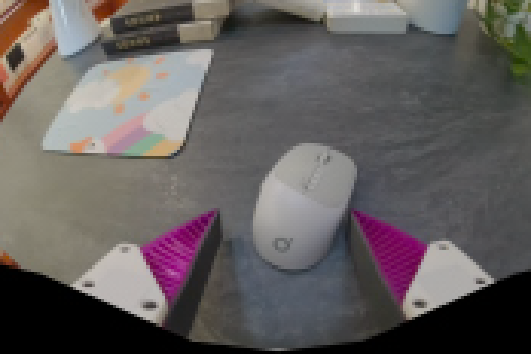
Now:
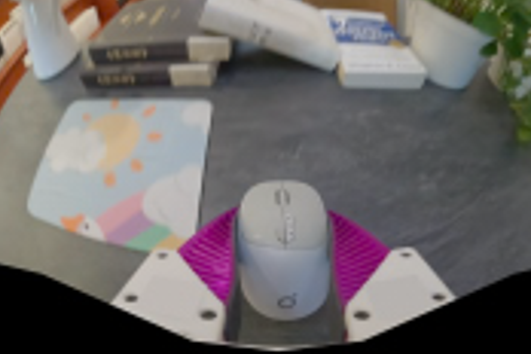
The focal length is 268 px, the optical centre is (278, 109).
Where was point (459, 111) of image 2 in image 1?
[446, 49]
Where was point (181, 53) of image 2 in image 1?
[188, 15]
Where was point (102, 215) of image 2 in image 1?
[108, 134]
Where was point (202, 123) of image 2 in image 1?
[203, 62]
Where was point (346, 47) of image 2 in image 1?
[332, 2]
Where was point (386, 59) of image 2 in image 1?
[368, 8]
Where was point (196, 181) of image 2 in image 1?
[193, 100]
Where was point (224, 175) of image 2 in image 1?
[217, 94]
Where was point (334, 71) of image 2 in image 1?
[321, 21]
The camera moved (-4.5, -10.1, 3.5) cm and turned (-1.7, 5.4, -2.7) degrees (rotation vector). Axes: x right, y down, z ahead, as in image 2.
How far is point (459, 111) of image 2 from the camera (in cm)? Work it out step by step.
Match in image 1: (446, 49)
Lens distortion: too large to triangulate
Depth ≈ 35.8 cm
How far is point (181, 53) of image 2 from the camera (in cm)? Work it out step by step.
Match in image 1: (188, 15)
Lens distortion: too large to triangulate
Depth ≈ 35.6 cm
